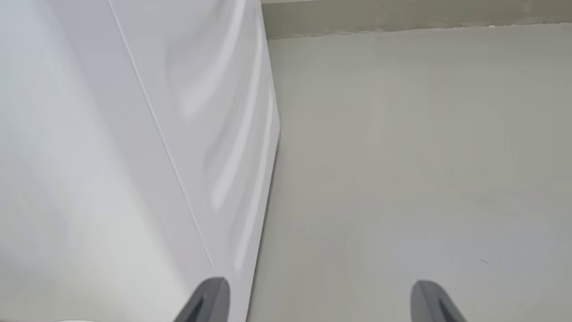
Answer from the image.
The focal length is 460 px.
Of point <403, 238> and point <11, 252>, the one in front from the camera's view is point <11, 252>.
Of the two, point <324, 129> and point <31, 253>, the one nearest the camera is point <31, 253>.
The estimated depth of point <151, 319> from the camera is three hundred fifty-three millimetres.
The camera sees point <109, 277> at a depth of three hundred fifteen millimetres.
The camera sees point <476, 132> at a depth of six hundred forty-one millimetres.
